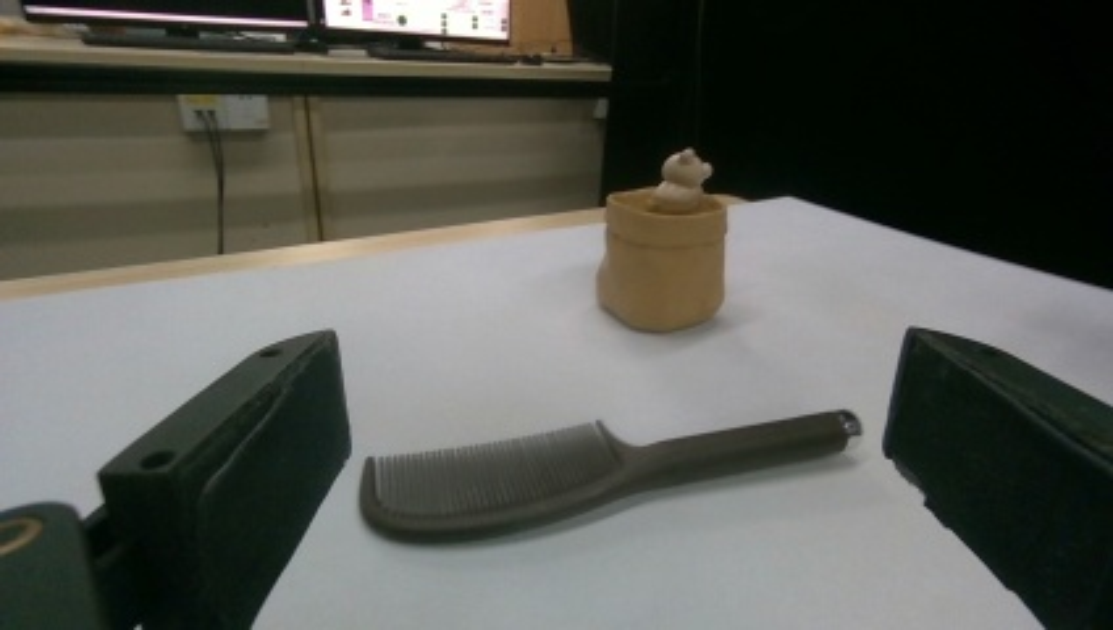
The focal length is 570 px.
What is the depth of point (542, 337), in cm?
34.7
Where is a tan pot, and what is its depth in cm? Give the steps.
Location: (662, 276)
Endpoints: (605, 259), (723, 263)
Size in the image = √((723 − 605)² + (263 − 259)²) = 118 px
Real size ≈ 7.4 cm
Depth = focal length × real size ÷ size in the image = 570 × 7.4 ÷ 118 = 35.7 cm
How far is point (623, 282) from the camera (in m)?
0.35
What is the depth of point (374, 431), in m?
0.26
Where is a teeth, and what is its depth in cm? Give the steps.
Location: (481, 479)
Endpoints: (376, 493), (612, 455)
Size in the image = √((612 − 376)² + (493 − 455)²) = 239 px
Real size ≈ 9.6 cm
Depth = focal length × real size ÷ size in the image = 570 × 9.6 ÷ 239 = 22.9 cm
